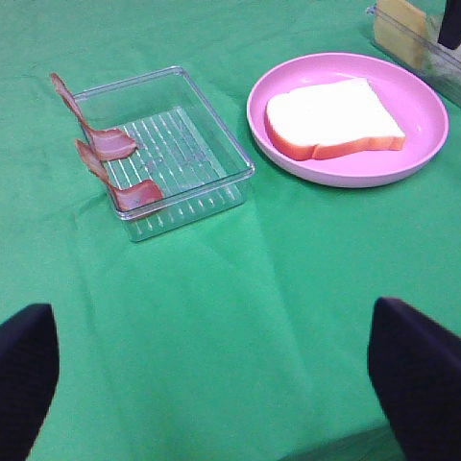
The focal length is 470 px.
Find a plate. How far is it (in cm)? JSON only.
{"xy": [419, 110], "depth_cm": 53.2}
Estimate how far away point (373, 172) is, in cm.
48.6
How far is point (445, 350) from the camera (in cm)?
9.1
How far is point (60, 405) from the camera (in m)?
0.35
